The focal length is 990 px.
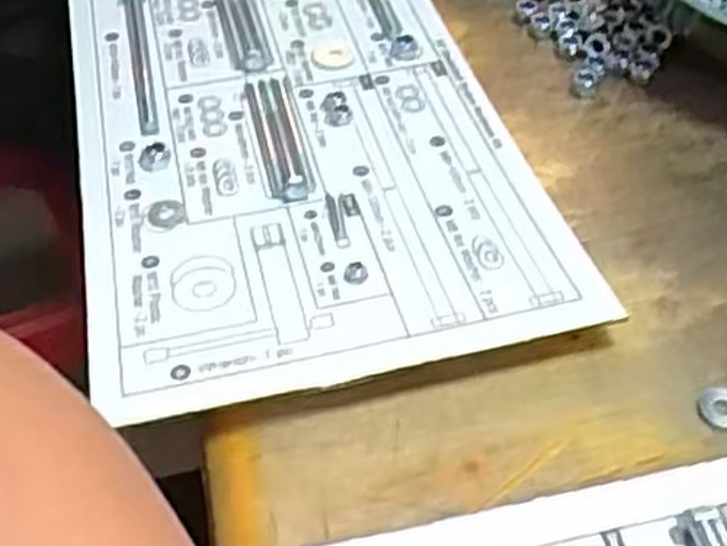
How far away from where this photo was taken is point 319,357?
449 mm

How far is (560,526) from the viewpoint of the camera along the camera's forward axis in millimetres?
403

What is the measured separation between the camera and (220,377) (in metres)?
0.443

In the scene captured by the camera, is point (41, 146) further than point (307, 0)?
Yes

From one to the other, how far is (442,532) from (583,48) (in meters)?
0.336

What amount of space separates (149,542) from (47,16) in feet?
2.143

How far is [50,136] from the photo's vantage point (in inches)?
35.85

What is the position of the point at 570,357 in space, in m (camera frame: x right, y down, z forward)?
(0.095, 0.038, 0.467)

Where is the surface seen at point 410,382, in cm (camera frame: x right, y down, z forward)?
(2.1, 4.8, 45.3)

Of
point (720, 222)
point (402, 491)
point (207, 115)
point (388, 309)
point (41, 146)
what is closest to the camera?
point (402, 491)

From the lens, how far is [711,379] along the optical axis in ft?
1.490

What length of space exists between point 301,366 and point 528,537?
11.9 centimetres

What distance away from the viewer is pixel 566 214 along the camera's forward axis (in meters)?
0.526

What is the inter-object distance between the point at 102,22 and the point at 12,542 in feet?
1.546

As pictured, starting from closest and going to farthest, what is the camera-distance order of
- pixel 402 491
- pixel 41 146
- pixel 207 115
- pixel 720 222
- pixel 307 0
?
pixel 402 491, pixel 720 222, pixel 207 115, pixel 307 0, pixel 41 146

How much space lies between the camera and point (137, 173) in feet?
1.810

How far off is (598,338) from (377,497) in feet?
0.424

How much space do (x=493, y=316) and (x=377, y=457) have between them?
8.4cm

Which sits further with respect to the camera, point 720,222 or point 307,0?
point 307,0

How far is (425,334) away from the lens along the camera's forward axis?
455mm

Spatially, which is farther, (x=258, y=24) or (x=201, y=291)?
(x=258, y=24)

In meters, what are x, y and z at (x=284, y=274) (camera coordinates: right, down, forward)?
(-0.039, 0.000, 0.492)

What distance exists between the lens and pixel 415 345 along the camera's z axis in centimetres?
44.9
